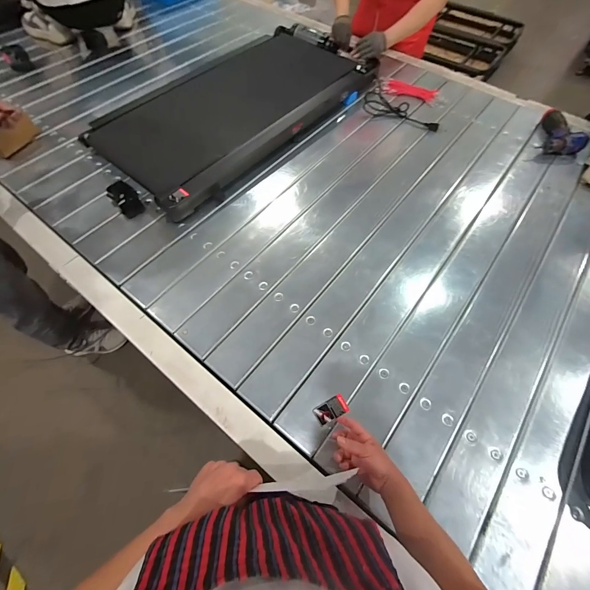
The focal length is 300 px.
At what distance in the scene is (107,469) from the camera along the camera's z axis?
1.22m

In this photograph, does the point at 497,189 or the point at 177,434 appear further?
the point at 177,434

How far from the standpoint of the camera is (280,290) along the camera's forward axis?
766 mm

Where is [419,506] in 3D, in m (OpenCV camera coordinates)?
(0.180, 0.306, 0.442)

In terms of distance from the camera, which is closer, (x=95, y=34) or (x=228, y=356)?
(x=228, y=356)

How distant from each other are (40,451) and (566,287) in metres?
1.95

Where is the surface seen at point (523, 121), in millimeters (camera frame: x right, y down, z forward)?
(881, -670, 1178)

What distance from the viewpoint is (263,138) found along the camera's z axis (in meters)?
1.00

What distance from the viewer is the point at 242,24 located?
1670 mm

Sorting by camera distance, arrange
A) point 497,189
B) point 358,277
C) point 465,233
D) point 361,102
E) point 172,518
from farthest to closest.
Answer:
point 361,102, point 497,189, point 465,233, point 358,277, point 172,518

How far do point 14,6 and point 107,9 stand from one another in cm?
59.0

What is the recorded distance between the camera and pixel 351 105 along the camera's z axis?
121.4 cm

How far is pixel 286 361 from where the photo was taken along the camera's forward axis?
676 millimetres

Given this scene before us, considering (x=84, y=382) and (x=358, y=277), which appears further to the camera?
(x=84, y=382)

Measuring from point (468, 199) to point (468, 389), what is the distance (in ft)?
2.06

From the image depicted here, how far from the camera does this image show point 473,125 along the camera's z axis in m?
1.16

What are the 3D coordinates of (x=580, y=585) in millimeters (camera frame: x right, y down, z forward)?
(472, 481, 505)

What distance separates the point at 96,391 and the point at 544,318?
64.43 inches

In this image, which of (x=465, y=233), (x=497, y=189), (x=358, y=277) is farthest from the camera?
(x=497, y=189)

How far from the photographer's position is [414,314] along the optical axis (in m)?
0.75

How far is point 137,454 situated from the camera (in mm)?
1240

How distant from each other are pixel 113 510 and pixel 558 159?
207.9cm

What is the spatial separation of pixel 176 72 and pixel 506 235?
1.52 meters
